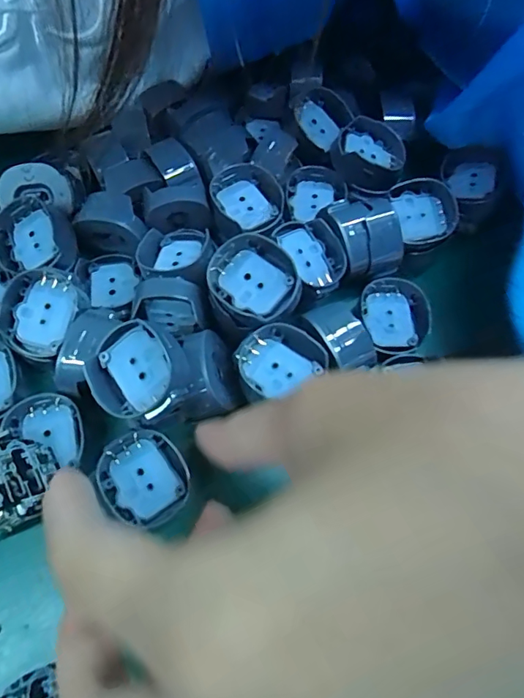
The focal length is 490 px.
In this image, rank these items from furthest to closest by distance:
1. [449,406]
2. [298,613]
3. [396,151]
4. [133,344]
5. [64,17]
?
1. [396,151]
2. [64,17]
3. [133,344]
4. [449,406]
5. [298,613]

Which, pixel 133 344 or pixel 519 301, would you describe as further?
pixel 133 344

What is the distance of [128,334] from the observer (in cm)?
14.1

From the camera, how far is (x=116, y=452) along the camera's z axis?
0.151 meters

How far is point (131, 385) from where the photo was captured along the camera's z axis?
13.9 centimetres

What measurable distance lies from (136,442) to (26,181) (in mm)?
106

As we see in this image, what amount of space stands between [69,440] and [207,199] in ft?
0.314

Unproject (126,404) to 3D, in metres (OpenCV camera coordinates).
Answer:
(-0.039, 0.016, 0.139)

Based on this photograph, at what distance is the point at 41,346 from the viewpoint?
0.513 feet

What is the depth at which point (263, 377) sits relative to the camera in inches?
5.99

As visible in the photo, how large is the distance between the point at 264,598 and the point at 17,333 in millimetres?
125

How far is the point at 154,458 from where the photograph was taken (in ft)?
0.501

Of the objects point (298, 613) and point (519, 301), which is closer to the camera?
point (298, 613)

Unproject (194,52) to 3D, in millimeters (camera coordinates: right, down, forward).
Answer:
(-27, -116, 184)

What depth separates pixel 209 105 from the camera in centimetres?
19.9

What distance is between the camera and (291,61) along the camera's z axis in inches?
8.09

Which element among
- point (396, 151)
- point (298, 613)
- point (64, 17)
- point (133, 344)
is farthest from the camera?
point (396, 151)

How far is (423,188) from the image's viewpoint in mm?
186

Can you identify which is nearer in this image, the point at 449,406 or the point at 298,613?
the point at 298,613

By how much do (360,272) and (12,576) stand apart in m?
0.152

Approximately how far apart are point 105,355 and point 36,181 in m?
0.082

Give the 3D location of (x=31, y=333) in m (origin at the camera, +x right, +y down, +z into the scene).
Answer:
(-0.075, -0.005, 0.157)

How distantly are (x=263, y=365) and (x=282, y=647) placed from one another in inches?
3.64
